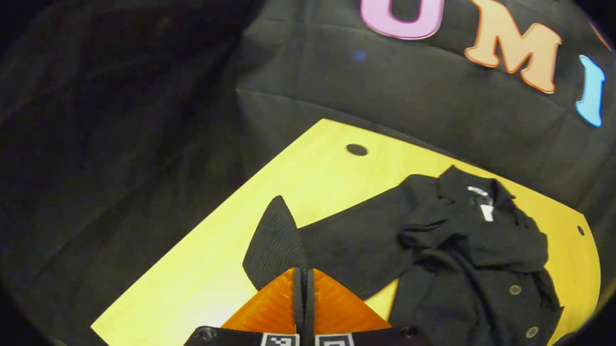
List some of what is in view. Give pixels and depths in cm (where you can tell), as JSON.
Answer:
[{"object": "sleeve", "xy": [279, 247]}, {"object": "worktop", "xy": [194, 287], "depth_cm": 18.4}]

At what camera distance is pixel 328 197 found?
1.091ft

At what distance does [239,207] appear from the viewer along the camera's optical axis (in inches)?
11.57

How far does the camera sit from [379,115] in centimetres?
69.6

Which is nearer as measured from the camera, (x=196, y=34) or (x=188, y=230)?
(x=196, y=34)

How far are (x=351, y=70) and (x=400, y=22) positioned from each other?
0.26 metres

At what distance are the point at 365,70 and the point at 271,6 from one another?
0.44m

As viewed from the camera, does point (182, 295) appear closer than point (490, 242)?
Yes

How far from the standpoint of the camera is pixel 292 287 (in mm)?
109

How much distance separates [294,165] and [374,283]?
0.26 meters

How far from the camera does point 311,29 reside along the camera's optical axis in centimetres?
62.1

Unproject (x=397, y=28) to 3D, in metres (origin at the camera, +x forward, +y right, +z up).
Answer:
(0.523, 0.277, 0.508)

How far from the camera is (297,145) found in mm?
457

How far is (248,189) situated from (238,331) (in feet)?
0.91

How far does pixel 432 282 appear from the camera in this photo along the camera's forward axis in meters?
0.20

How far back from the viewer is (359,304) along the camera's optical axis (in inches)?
3.58

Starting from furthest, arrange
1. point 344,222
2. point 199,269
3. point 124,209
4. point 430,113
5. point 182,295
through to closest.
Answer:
point 430,113
point 124,209
point 344,222
point 199,269
point 182,295

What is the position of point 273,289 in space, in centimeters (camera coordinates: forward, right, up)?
(10.6, -1.9, -7.1)
